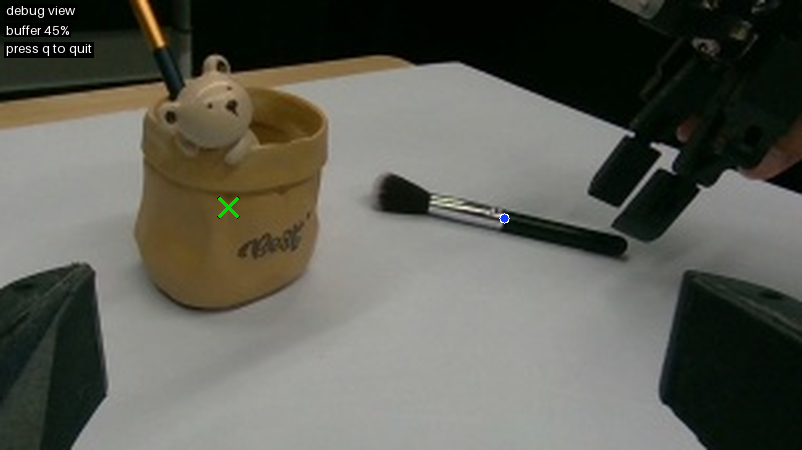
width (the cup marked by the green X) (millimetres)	74
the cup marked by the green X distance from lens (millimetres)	227
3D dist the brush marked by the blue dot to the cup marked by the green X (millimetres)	186
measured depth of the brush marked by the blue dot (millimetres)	343
